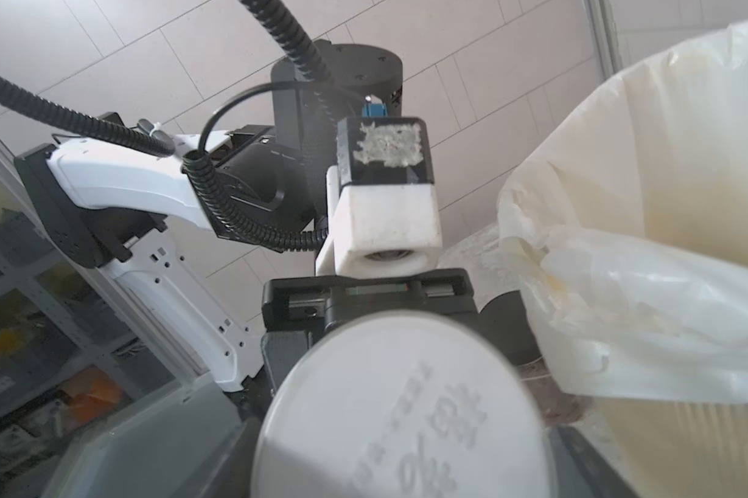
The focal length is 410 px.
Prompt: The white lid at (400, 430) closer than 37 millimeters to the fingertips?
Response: yep

